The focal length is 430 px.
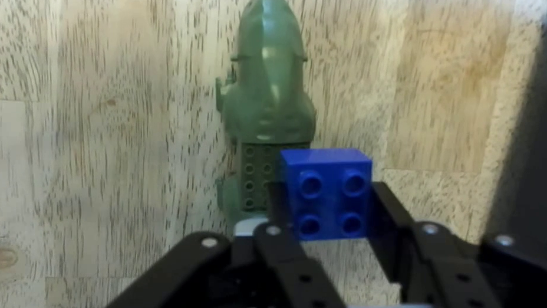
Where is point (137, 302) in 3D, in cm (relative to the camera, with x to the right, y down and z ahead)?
(-3.0, 3.3, 9.3)

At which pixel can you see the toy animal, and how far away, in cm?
[271,89], 18.7 cm

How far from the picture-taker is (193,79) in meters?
0.23

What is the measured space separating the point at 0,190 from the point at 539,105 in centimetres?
31.8

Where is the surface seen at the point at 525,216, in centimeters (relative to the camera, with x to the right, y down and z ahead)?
(14.4, 3.6, 25.6)

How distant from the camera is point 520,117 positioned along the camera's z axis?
27.7cm

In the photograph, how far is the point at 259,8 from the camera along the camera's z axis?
19.6cm

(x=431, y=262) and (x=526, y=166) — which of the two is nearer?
(x=431, y=262)

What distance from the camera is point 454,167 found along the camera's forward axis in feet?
0.91

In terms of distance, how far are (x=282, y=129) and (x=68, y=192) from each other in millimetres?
127

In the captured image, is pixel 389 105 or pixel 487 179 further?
pixel 487 179

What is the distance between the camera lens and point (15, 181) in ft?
0.73

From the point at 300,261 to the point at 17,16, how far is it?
0.19 meters

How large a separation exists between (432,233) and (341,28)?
14.8 cm

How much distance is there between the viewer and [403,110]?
0.26 metres

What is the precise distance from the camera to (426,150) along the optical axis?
0.27 metres

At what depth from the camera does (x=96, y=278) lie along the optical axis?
0.801 feet

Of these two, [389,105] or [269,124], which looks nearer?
[269,124]
